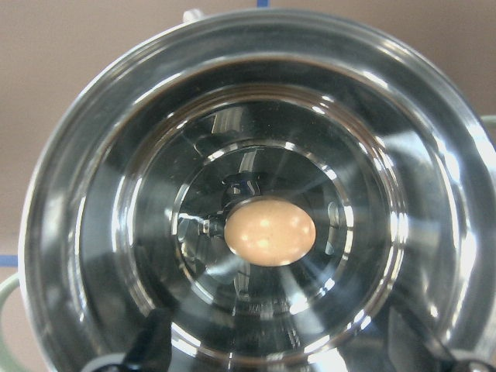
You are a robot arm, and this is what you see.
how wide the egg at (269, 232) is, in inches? 2.4 inches or so.
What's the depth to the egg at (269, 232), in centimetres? Its depth is about 22.4 centimetres.
